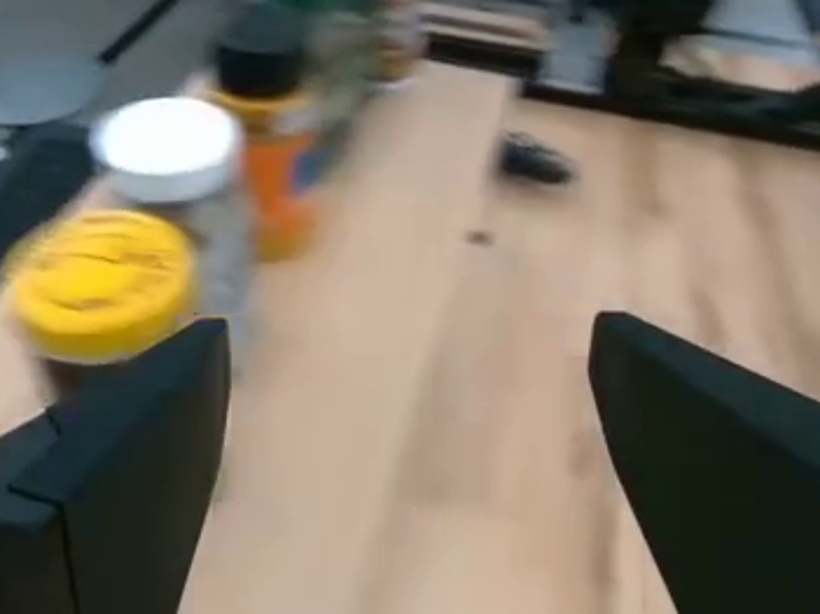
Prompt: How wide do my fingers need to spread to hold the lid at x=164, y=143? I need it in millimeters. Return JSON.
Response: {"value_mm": 50}

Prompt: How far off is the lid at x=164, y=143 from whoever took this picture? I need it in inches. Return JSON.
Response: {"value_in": 10.1}

